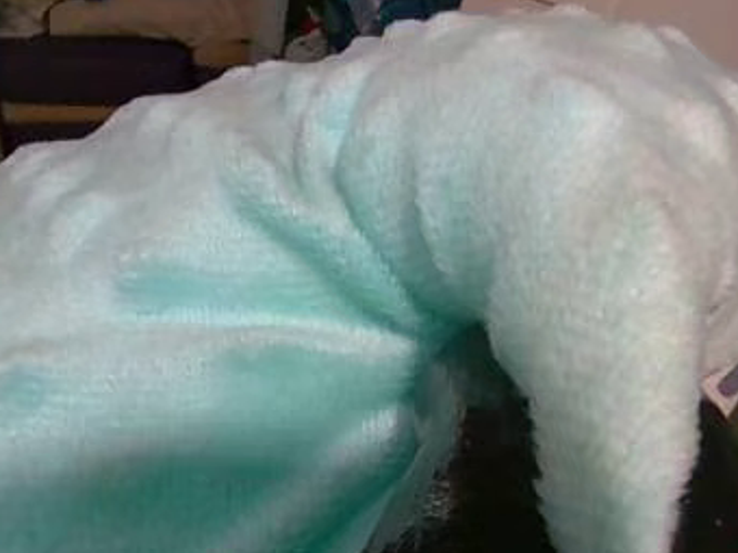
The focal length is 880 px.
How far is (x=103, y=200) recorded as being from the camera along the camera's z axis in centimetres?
12.4

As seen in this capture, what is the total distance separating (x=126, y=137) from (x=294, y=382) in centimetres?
5.7

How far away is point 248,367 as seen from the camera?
10.3 centimetres

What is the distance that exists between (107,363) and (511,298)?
0.051 m

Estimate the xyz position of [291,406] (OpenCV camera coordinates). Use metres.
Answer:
(-0.009, 0.015, 0.102)

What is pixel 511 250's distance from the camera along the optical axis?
7.3 centimetres

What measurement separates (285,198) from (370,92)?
0.057 feet

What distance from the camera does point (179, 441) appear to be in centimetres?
10.0

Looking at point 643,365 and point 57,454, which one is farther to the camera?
point 57,454

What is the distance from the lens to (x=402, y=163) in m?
0.096

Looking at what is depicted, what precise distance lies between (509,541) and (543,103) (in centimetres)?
4.3

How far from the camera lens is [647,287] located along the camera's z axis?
0.062 metres

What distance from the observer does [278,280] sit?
0.350ft

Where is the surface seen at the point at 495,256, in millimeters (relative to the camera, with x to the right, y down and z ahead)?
(11, -2, 77)

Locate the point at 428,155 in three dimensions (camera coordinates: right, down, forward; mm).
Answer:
(6, -13, 92)

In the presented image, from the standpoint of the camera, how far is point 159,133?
13.5 centimetres

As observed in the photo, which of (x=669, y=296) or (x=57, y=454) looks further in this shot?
(x=57, y=454)

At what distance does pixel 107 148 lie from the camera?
0.141 meters

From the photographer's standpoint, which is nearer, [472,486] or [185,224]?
[472,486]

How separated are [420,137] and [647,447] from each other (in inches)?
1.87
